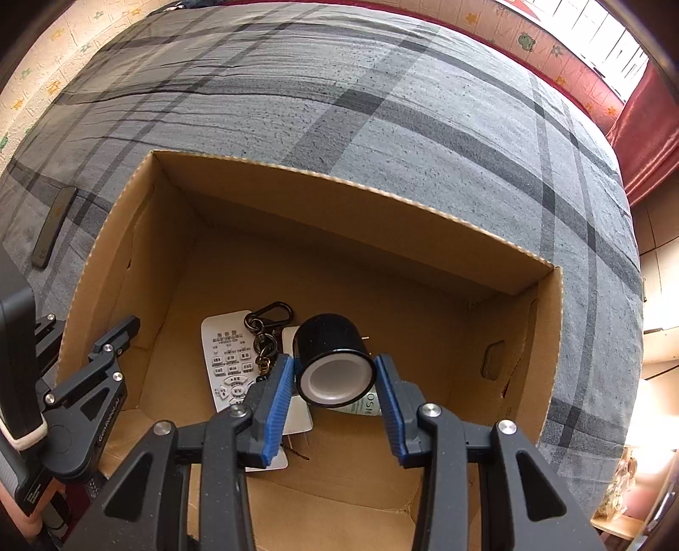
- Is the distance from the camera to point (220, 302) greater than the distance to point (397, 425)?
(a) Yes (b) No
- a
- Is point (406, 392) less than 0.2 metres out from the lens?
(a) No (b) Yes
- b
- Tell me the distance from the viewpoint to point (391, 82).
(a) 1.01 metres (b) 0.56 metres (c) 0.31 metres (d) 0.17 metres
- c
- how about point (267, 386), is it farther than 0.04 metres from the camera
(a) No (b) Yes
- b
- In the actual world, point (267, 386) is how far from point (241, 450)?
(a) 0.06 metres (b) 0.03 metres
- b
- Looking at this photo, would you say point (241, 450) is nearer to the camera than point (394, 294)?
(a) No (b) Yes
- b
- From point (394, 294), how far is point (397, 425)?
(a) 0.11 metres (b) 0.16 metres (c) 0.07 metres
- b
